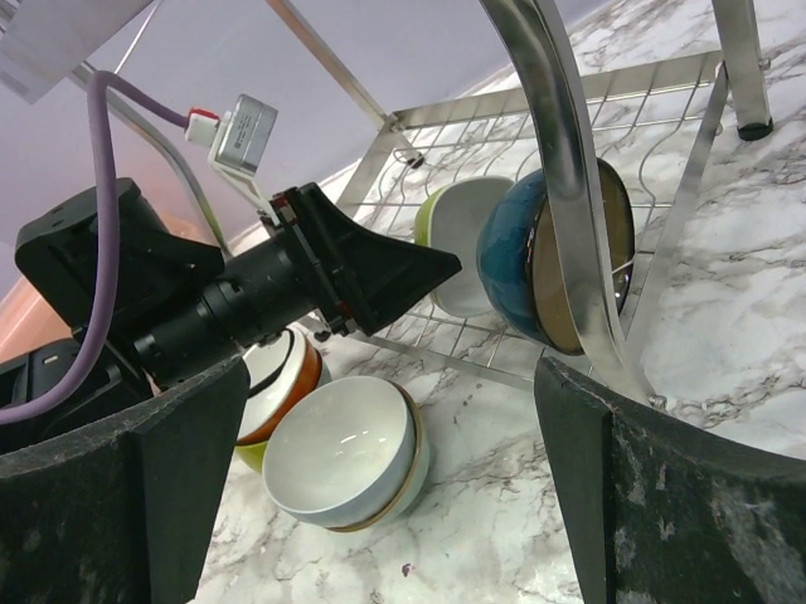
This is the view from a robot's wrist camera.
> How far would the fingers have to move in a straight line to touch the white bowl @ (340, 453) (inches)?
10.7 in.
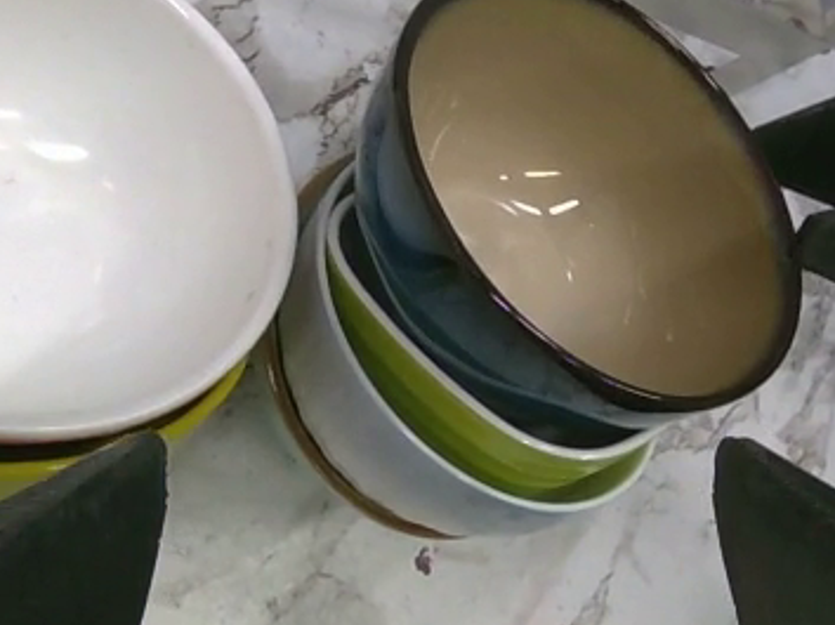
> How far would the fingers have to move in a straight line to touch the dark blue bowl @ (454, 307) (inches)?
2.0 in.
